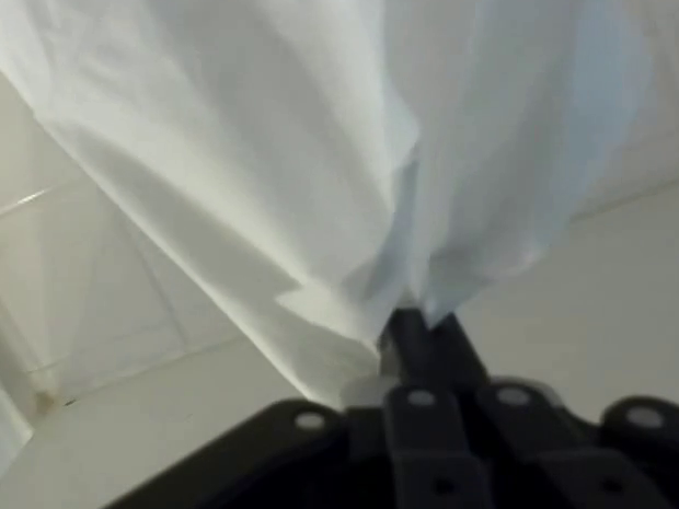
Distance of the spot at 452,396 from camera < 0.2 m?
yep
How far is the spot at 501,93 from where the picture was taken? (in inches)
6.6 in
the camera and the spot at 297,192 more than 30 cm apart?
nope
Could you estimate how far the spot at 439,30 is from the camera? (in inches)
6.4 in
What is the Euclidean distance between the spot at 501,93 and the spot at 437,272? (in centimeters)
3.9 cm
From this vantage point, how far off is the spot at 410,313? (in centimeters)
16.2 cm
